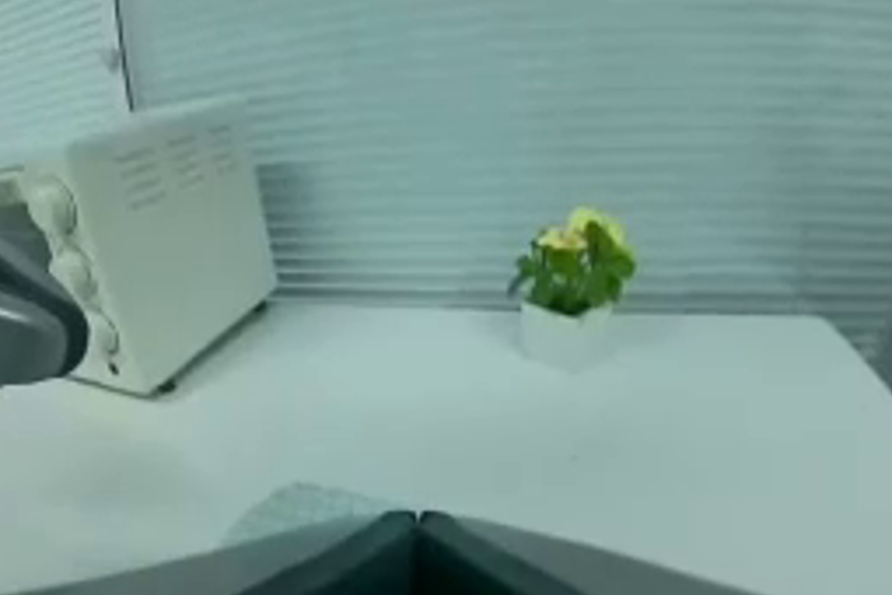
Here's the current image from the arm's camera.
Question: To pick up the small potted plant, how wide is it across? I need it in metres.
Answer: ~0.095m

